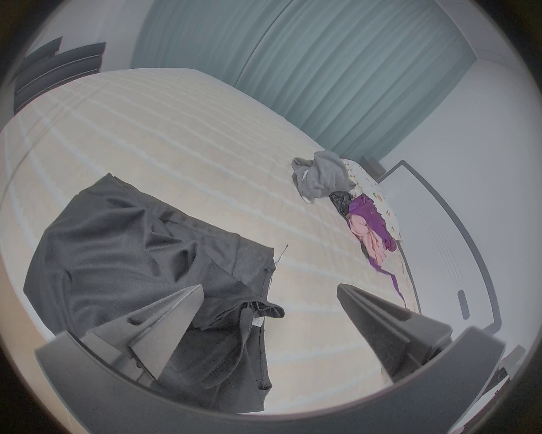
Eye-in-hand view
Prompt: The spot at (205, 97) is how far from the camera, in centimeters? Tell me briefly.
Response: The range from the camera to the spot at (205, 97) is 48.4 centimeters.

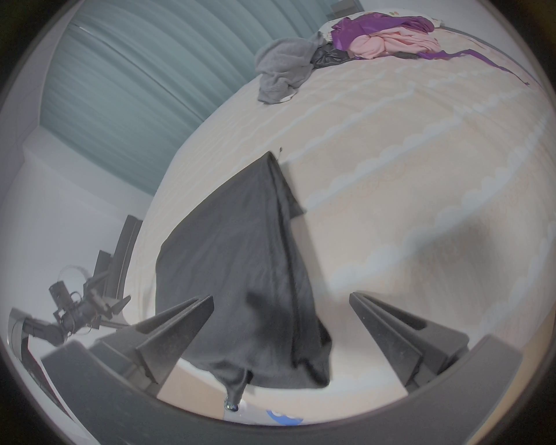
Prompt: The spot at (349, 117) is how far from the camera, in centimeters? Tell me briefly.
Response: The range from the camera to the spot at (349, 117) is 15.5 centimeters.

